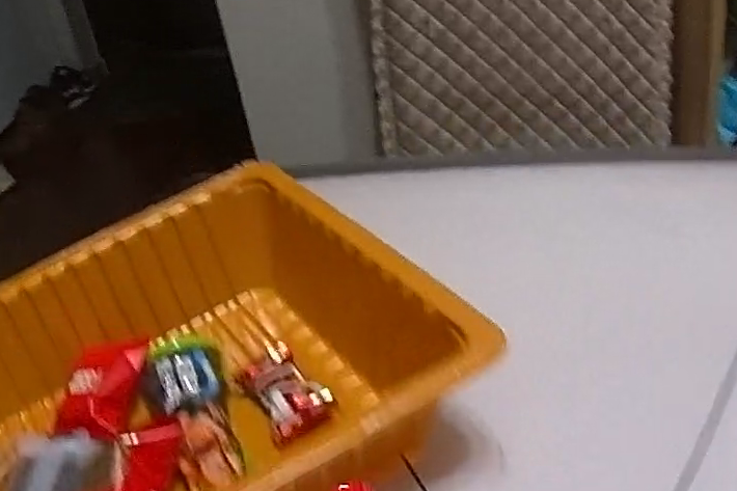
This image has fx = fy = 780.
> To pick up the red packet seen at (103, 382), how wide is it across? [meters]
0.036 m
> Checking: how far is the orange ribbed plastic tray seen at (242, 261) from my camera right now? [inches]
17.6 in
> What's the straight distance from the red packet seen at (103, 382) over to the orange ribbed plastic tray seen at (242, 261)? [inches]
4.5 in
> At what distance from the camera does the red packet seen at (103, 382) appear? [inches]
15.0 in
